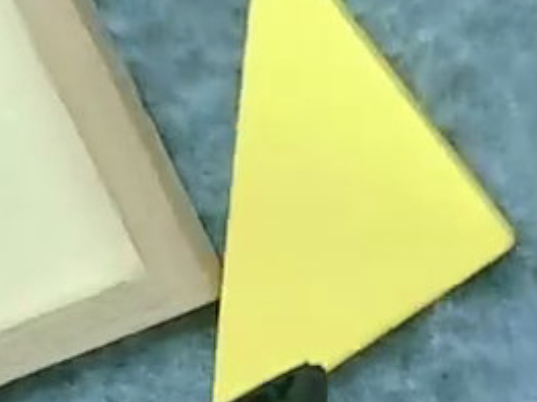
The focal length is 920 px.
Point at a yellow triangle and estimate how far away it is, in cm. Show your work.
Location: (363, 218)
Endpoints: (234, 159), (476, 183)
Apparent span = sqrt((476 - 234)**2 + (183 - 159)**2) = 243 px
Actual span ~ 4.1 cm
Depth = focal length * actual span / apparent span = 920 * 4.1 / 243 = 15.5 cm
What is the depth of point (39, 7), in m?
0.16
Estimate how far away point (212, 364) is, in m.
0.17
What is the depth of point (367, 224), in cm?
15.6
